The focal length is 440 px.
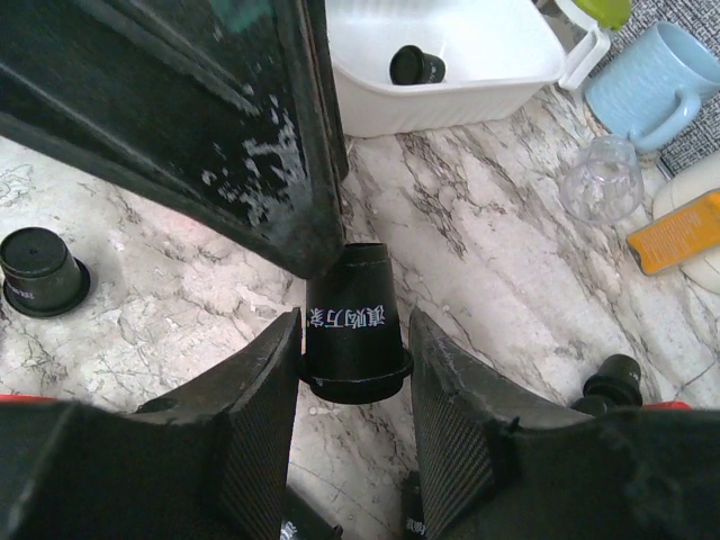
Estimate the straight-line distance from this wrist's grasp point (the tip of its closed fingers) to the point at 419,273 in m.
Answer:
0.174

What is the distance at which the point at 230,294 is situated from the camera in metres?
0.261

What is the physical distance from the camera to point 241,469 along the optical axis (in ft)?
0.222

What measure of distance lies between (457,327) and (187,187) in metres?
0.252

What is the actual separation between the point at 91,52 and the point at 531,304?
1.079 feet

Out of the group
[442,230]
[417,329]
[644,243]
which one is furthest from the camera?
[644,243]

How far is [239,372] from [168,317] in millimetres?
173

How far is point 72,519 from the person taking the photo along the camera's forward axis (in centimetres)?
3.4

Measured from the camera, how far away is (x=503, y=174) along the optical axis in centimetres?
39.3

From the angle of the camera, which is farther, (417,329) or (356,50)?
(356,50)

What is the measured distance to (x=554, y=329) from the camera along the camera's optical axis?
340 mm

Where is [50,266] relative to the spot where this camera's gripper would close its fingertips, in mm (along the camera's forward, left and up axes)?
(45, 133, 21)

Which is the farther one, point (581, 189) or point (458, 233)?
point (581, 189)

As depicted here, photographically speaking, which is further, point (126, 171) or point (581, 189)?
point (581, 189)

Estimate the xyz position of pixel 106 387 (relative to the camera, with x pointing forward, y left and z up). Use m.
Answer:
(0.219, 0.128, -0.058)

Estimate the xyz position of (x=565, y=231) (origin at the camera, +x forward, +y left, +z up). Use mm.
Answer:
(392, -181, 37)

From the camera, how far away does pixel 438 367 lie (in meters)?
0.095

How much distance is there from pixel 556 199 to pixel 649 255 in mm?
97

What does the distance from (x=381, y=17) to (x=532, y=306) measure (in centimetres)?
30.4

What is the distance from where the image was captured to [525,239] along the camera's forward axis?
370mm

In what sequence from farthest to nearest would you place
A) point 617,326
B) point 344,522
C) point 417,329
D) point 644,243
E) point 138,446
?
1. point 644,243
2. point 617,326
3. point 344,522
4. point 417,329
5. point 138,446

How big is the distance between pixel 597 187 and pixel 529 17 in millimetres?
171

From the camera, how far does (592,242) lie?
1.311 ft

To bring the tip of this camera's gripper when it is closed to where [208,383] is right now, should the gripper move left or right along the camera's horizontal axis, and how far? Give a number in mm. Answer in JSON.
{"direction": "left", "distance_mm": 24}

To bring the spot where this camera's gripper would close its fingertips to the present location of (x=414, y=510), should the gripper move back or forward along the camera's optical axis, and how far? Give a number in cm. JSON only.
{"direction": "forward", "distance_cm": 7.8}

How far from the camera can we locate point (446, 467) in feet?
0.263

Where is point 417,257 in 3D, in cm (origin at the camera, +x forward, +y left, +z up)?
(32.2, -4.0, 1.1)
